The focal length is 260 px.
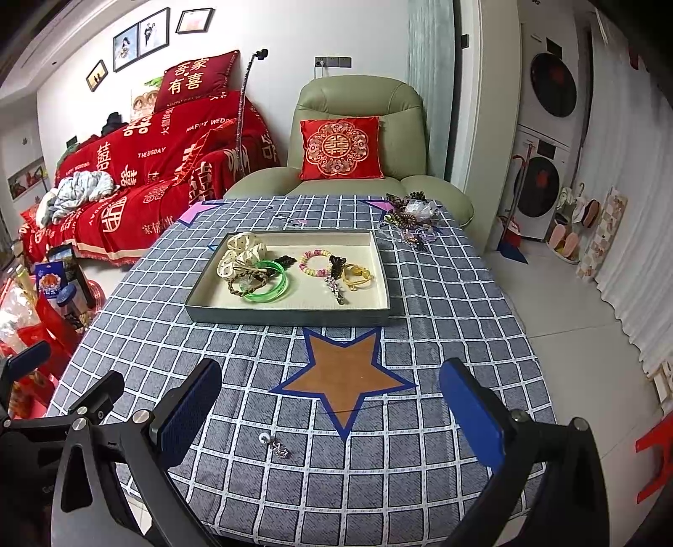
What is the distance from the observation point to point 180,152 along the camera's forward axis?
141.2 centimetres

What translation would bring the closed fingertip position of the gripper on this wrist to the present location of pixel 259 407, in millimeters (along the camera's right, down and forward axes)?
(-80, 98, 131)

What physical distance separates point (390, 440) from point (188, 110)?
2061 mm

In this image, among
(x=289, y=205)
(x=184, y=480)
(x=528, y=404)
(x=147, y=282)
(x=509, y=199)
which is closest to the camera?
(x=184, y=480)

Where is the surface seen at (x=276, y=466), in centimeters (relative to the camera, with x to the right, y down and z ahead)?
(-5.3, 17.9, 21.0)

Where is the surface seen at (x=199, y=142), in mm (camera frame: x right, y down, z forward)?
(-658, -730, 1037)

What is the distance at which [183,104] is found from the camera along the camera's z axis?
1284mm

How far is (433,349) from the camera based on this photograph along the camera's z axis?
316 mm

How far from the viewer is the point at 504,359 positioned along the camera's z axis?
0.292 metres

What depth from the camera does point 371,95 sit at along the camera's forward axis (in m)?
1.144

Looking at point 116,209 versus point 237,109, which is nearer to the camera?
point 116,209

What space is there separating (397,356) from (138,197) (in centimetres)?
157.6

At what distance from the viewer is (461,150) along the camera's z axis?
44.89 inches

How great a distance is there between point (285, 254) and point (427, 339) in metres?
0.293

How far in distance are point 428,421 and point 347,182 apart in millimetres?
1063

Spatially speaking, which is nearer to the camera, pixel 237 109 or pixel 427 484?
pixel 427 484

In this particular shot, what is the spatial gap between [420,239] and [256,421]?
0.466m

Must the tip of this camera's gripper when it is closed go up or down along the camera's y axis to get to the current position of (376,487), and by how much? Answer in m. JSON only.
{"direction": "down", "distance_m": 0.157}

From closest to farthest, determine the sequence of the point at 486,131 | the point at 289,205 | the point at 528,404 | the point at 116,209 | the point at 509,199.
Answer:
the point at 528,404 → the point at 289,205 → the point at 486,131 → the point at 116,209 → the point at 509,199

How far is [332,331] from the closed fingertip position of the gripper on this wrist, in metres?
0.217

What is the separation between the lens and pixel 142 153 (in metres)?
1.412

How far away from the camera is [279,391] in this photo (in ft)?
0.911

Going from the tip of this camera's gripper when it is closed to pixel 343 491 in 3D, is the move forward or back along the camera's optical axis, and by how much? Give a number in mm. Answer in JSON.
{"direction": "forward", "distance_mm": 62}

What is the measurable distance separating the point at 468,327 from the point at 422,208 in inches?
12.67

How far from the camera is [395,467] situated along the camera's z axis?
207mm

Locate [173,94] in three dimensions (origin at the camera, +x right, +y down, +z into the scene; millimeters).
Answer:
(-1138, -1401, 1222)
